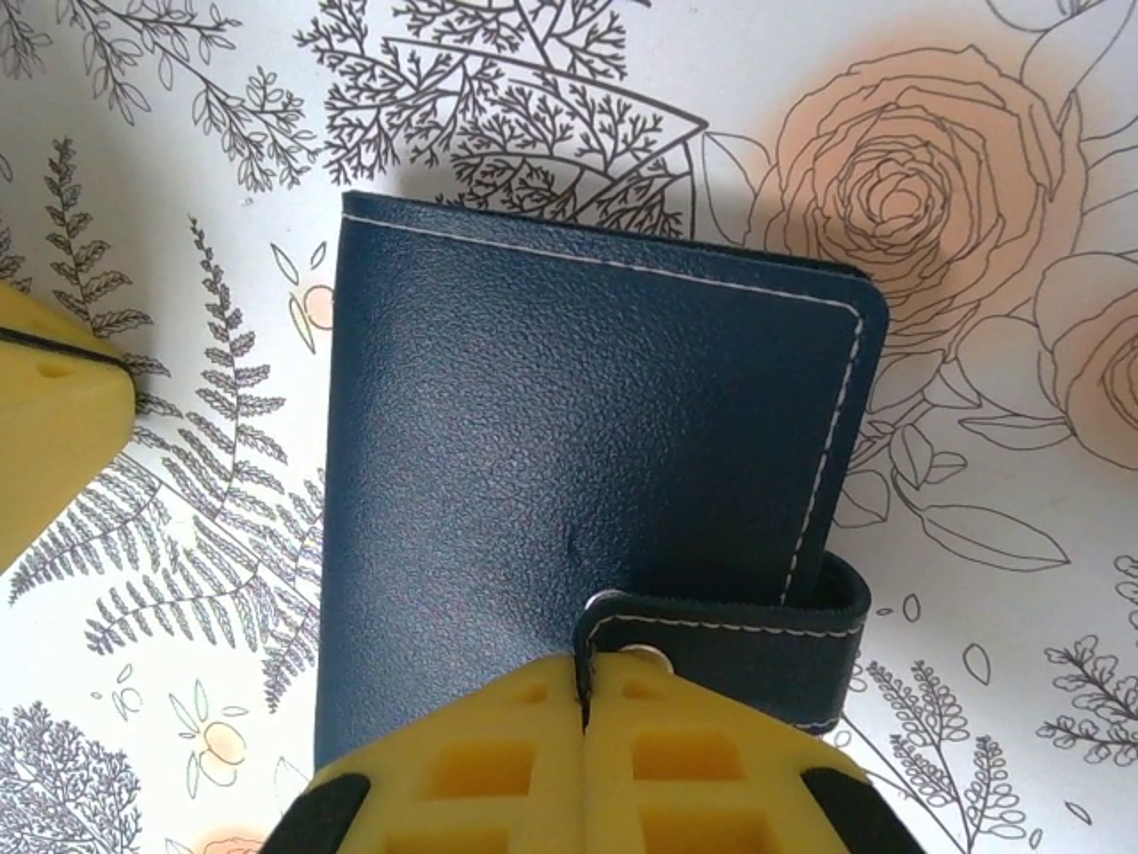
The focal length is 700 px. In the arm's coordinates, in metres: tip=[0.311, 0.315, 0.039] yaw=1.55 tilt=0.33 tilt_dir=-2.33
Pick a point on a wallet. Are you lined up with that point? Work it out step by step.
Wallet: pixel (594, 427)
Where the gripper would land: (617, 604)
Gap right in the picture: about 0.000 m
Gap up in the picture: about 0.034 m
Picture right, in the arm's axes = (cos(yaw), sin(yaw)) = (cos(1.55), sin(1.55)) = (0.021, 1.000)
Picture up, in the arm's axes = (-sin(yaw), cos(yaw)) = (-1.000, 0.021)
Move = gap right * picture right + gap up * picture up = 0.000 * (0.021, 1.000) + 0.034 * (-1.000, 0.021) = (-0.034, 0.001) m
Goal = tip + move = (0.311, 0.315) + (-0.034, 0.001) = (0.277, 0.316) m
Distance to move = sqrt((-0.034)^2 + 0.001^2) = 0.034 m
Lined up (within 0.02 m)? 0.034 >= 0.02, so no
